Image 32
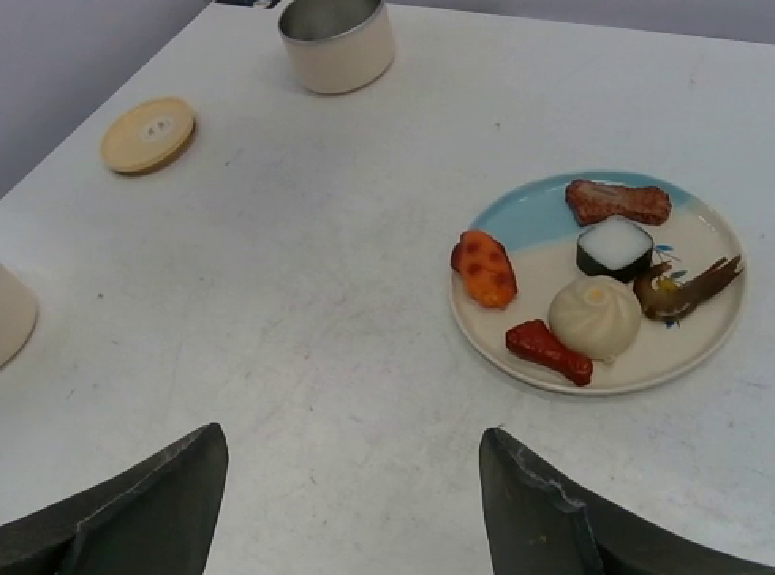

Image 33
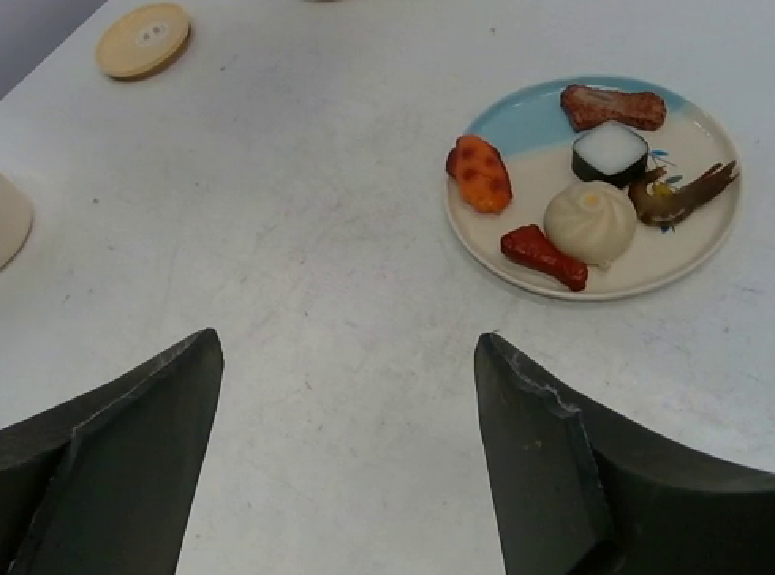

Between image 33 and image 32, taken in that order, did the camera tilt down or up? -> up
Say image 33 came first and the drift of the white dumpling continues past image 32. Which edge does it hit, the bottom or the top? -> the bottom
